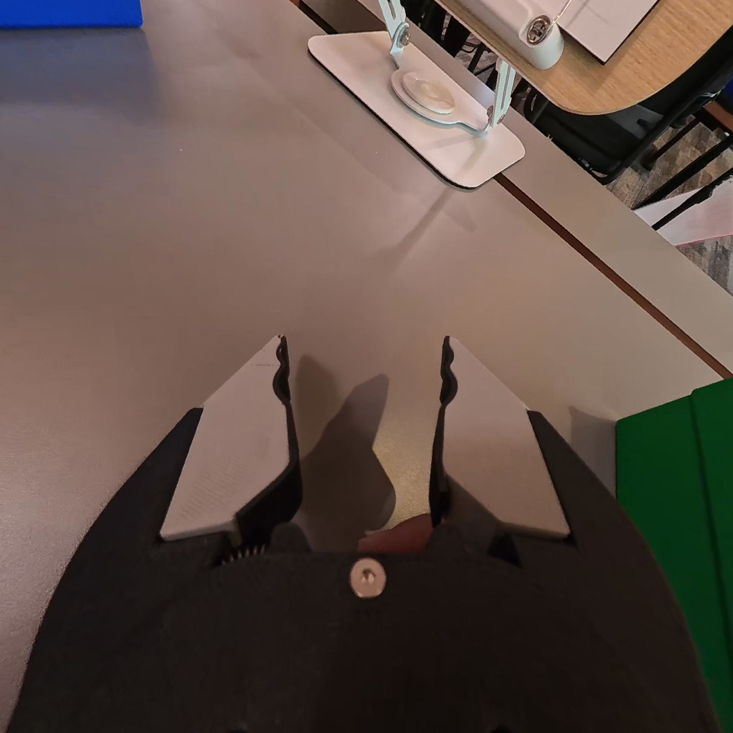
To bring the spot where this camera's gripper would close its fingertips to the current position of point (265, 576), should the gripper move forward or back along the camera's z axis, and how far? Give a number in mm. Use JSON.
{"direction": "back", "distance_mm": 103}

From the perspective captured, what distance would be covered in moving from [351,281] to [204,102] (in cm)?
18.0

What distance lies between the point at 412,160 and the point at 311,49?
15.3cm

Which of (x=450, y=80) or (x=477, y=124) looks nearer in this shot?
(x=477, y=124)

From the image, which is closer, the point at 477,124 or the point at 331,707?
the point at 331,707

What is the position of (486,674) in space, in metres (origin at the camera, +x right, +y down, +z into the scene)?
(0.016, 0.040, 0.040)

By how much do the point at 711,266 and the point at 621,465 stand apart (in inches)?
135.93

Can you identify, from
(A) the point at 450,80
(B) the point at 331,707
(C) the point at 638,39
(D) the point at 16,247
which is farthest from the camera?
(A) the point at 450,80

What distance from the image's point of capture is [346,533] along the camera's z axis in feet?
0.469

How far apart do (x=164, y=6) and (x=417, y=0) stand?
70.95 inches

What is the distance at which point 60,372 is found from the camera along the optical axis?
133 millimetres

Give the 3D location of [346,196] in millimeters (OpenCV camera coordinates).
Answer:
(-15, -131, 237)

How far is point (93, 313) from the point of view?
14.6cm

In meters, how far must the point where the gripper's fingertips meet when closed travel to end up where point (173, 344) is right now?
0.095

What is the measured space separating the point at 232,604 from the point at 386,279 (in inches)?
7.80

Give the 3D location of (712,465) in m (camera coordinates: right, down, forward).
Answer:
(0.178, 0.051, 0.159)

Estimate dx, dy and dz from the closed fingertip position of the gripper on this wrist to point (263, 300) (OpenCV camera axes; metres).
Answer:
(-0.059, -0.024, 0.026)

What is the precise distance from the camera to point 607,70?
182 mm

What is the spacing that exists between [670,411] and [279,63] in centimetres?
41.6

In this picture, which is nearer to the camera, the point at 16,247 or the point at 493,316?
the point at 16,247

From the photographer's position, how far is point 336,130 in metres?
0.268

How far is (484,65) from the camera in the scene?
243.8 centimetres

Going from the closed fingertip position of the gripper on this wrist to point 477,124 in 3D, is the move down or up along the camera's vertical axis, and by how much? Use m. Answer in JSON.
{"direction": "up", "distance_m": 0.252}

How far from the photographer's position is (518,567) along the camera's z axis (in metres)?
0.055

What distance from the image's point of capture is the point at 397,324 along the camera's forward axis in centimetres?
20.3

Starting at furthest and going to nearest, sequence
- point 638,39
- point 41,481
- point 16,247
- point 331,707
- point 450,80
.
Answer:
point 450,80
point 638,39
point 16,247
point 41,481
point 331,707

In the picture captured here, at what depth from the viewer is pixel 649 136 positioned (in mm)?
1234
